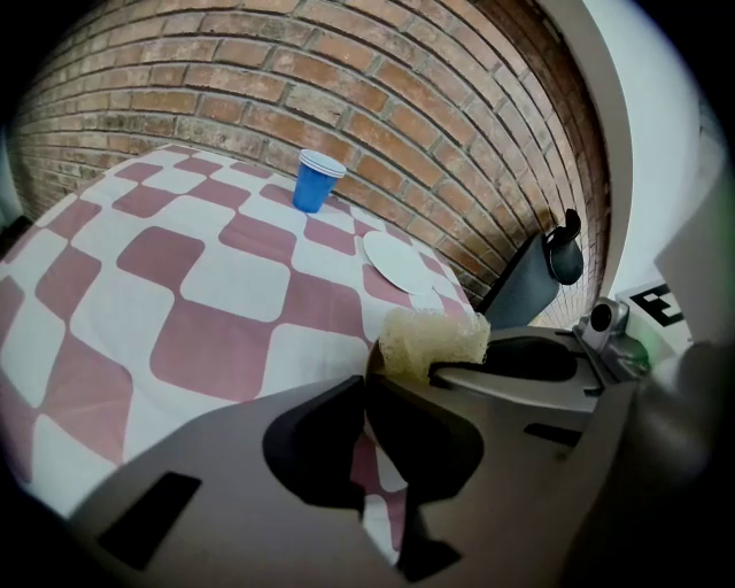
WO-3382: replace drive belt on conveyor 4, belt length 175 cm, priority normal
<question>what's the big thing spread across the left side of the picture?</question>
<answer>pink and white checked tablecloth</answer>
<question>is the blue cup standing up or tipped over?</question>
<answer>standing upright</answer>
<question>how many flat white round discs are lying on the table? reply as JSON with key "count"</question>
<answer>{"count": 1}</answer>
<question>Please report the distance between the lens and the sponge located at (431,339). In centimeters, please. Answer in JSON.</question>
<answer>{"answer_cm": 9.6}</answer>
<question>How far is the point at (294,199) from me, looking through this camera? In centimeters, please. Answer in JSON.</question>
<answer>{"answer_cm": 25.5}</answer>
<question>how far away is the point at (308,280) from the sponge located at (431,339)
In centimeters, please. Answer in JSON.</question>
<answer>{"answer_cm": 14.2}</answer>
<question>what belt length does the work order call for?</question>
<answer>175 cm</answer>
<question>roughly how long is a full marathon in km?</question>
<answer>about 42 km</answer>
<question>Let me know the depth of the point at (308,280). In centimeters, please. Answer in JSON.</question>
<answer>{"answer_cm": 18.6}</answer>
